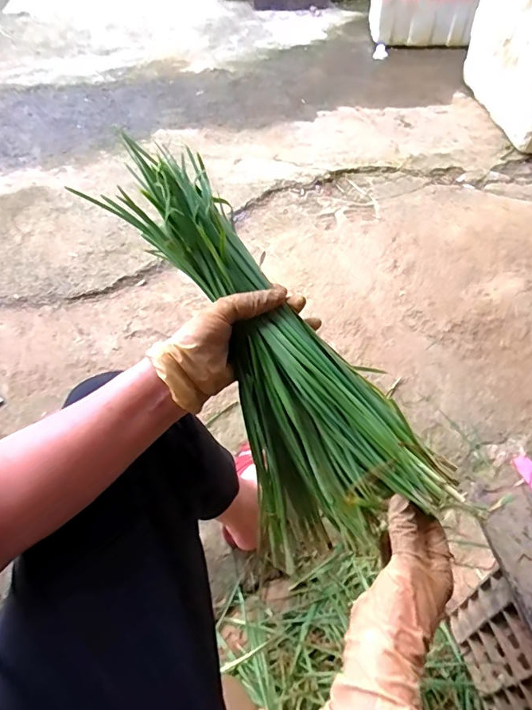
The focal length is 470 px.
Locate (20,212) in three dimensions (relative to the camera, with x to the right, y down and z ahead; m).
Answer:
(-0.645, -0.374, 1.229)

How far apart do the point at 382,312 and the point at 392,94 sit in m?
1.159

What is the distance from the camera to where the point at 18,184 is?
1.383 m

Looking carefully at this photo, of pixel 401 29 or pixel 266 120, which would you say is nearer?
pixel 266 120

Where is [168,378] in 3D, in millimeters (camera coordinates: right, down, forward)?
(-76, 18, 369)

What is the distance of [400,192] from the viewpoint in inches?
50.56

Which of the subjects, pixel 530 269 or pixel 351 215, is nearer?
pixel 530 269

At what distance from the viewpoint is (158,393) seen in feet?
1.233

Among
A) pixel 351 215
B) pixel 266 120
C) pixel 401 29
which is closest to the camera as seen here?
pixel 351 215

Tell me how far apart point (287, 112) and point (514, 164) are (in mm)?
766

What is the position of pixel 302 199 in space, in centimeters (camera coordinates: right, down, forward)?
(10.0, -42.7, 128.2)

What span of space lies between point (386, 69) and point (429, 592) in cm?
207.2

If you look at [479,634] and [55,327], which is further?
[55,327]

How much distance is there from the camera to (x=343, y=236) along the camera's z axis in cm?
117.3

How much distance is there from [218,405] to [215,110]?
1.294 m

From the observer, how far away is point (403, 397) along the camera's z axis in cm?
89.1

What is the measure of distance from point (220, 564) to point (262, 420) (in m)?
0.432

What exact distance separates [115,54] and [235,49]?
21.83 inches

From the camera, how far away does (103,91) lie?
6.036 feet

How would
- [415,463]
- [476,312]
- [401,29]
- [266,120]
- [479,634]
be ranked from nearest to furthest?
[415,463]
[479,634]
[476,312]
[266,120]
[401,29]

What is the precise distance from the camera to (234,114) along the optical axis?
1.671 meters

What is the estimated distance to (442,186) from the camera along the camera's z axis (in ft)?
4.216

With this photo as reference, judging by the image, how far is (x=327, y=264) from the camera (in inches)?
43.80
